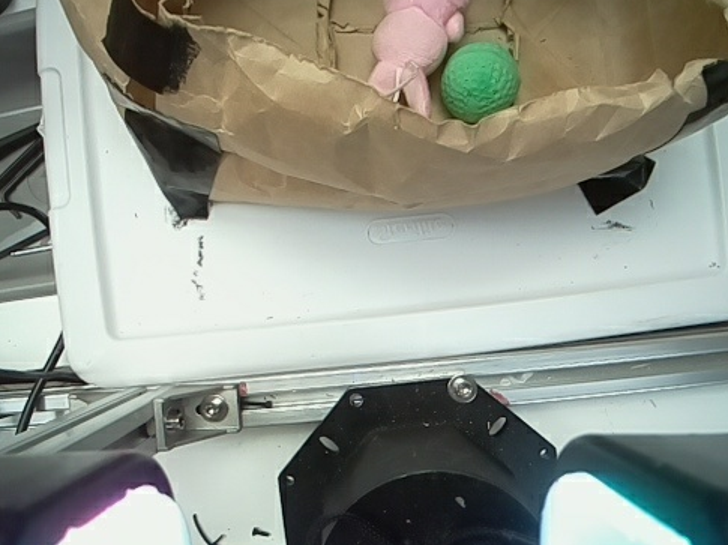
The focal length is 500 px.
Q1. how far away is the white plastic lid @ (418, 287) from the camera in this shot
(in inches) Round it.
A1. 11in

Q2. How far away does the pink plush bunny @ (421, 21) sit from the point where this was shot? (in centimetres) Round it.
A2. 25cm

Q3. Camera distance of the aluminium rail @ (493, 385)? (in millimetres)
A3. 286mm

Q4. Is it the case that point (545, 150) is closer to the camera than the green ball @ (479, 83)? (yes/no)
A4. yes

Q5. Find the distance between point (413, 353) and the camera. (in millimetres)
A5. 287mm

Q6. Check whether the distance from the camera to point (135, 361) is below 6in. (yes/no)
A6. no

